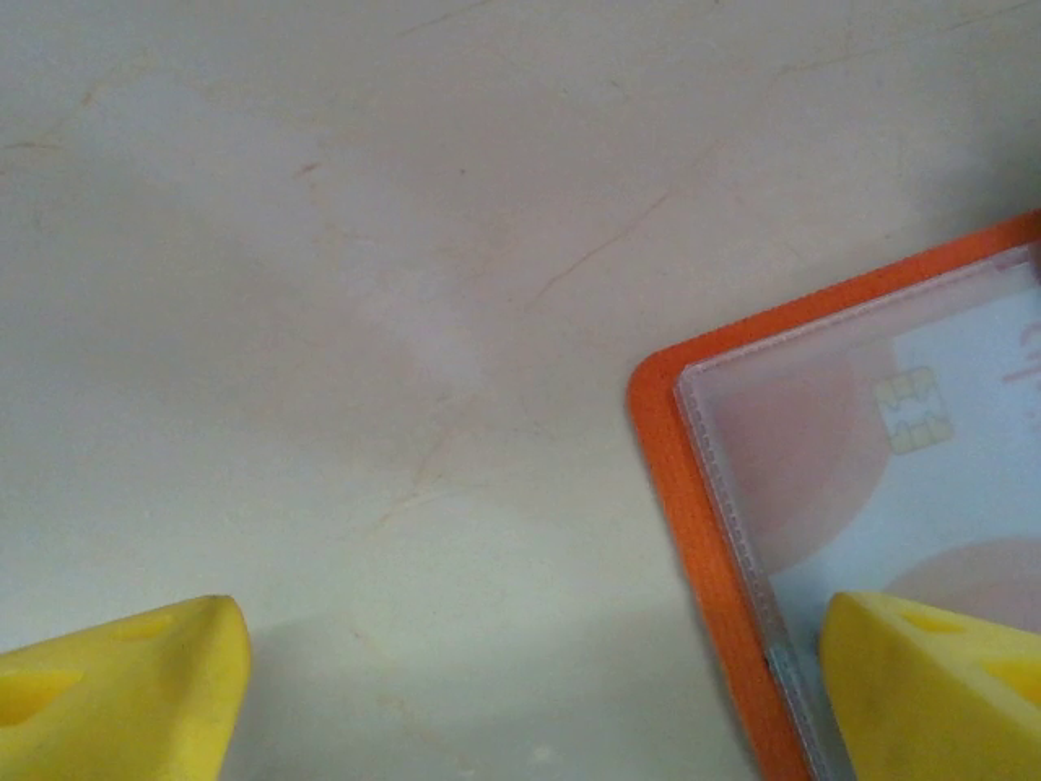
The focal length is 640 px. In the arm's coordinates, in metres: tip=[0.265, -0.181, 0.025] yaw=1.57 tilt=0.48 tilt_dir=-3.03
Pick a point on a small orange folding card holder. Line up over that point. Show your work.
Small orange folding card holder: pixel (815, 431)
Spot straight below the gripper: (535, 604)
Gap right in the image ≈ 0.045 m
Gap up in the image ≈ 0.028 m
Image right, in the arm's axes = (cos(yaw), sin(yaw)) = (cos(1.57), sin(1.57)) = (0.001, 1.000)
Image up, in the arm's axes = (-sin(yaw), cos(yaw)) = (-1.000, 0.001)
Move = gap right × image right + gap up × image up = 0.045 × (0.001, 1.000) + 0.028 × (-1.000, 0.001) = (-0.028, 0.045) m
New position = tip + move = (0.265, -0.181) + (-0.028, 0.045) = (0.237, -0.136) m
Length of the move = √((-0.028)² + 0.045²) = 0.053 m
Lined up before the move (within 0.02 m)? 0.053 ≥ 0.02, so no
